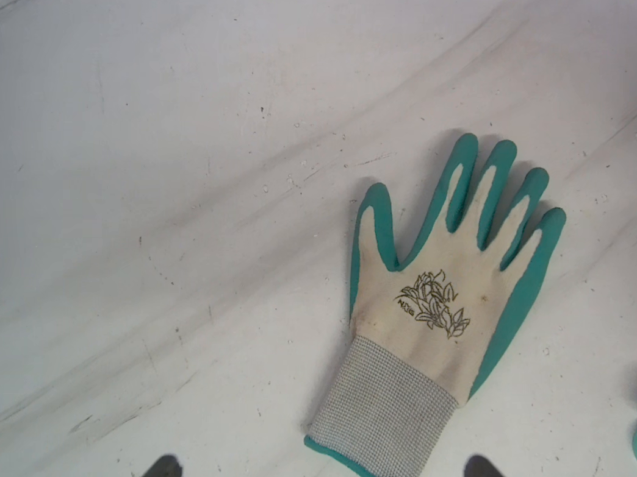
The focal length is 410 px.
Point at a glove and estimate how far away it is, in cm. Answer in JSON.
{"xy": [440, 309], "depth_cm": 26.5}
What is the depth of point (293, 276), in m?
0.284
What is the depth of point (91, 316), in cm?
28.5
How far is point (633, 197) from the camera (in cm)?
28.7
